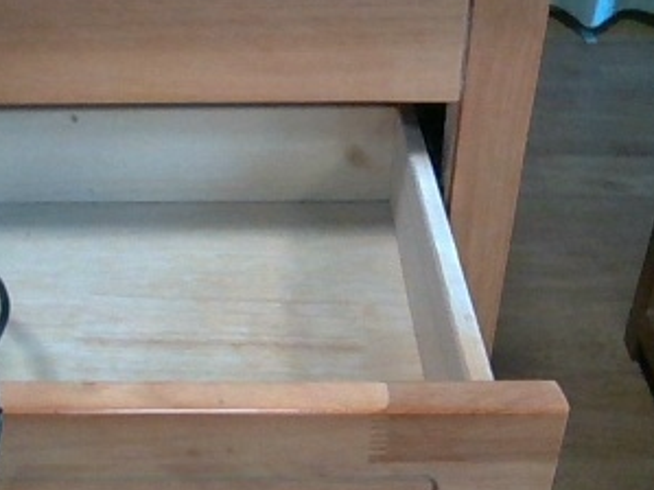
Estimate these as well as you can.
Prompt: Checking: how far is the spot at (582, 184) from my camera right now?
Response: 120.8 cm

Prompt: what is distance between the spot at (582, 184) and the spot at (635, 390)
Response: 41.1 cm

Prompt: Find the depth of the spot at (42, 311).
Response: 46.6 cm

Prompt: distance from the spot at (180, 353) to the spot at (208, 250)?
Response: 8.5 cm

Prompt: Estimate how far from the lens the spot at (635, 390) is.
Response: 86.5 cm

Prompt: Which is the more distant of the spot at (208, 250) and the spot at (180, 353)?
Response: The spot at (208, 250)

